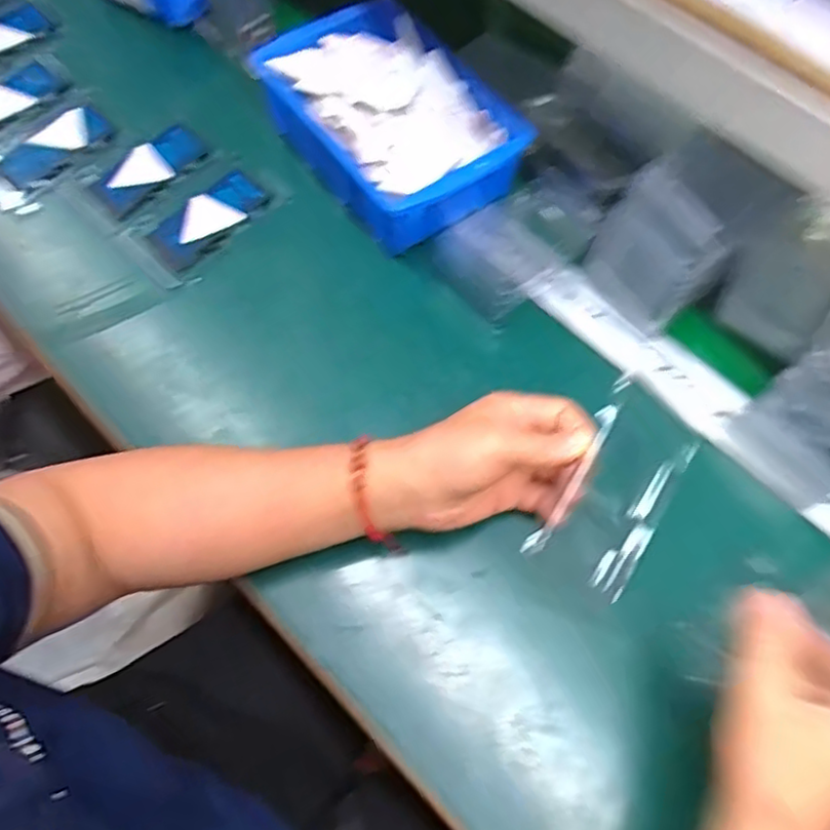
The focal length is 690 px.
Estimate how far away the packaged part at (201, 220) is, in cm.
55.5
